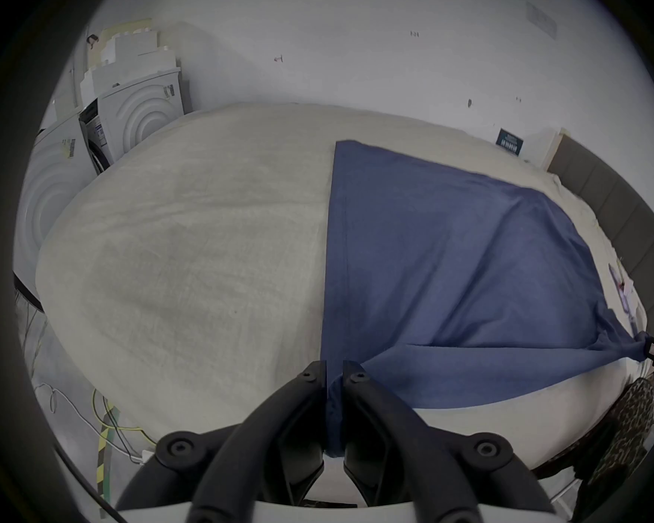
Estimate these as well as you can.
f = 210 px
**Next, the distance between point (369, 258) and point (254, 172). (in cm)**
23.9

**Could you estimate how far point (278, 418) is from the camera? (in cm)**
5.8

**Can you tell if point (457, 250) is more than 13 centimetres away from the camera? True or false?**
True.

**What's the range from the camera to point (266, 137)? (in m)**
0.423

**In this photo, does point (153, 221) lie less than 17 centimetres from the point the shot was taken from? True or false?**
False.

